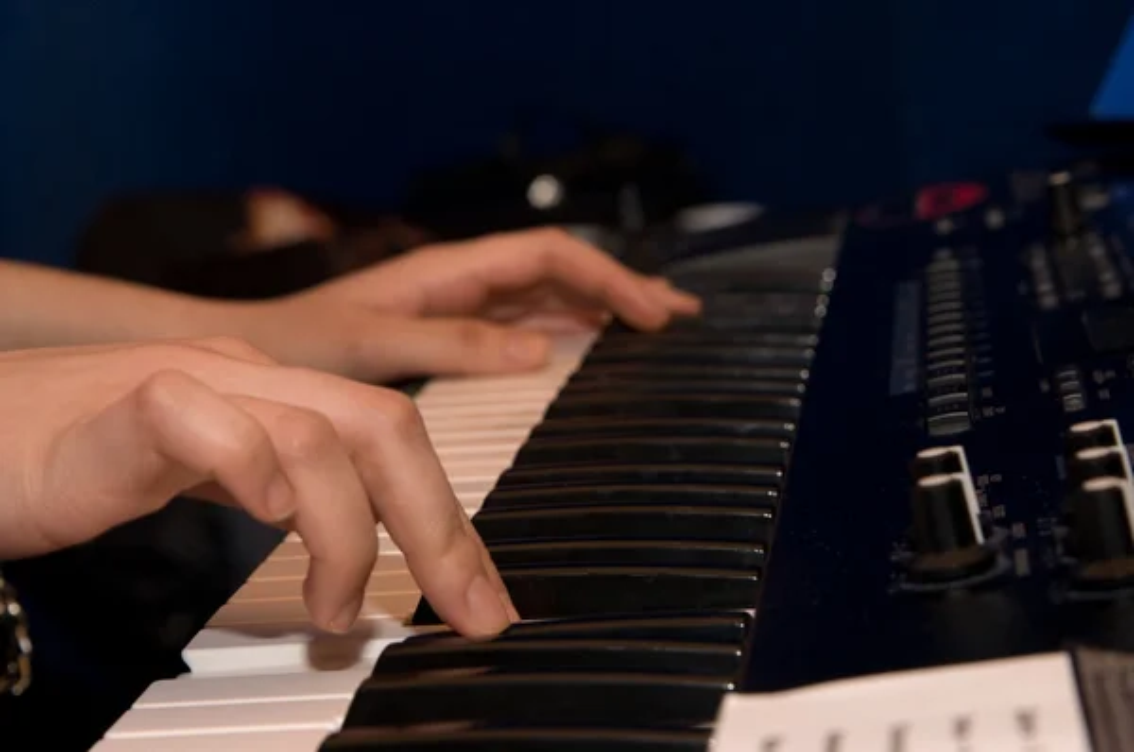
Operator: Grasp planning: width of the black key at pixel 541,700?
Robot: 1.1 cm
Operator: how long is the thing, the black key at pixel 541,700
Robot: 8.5 cm
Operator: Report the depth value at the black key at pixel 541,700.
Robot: 58.0 cm
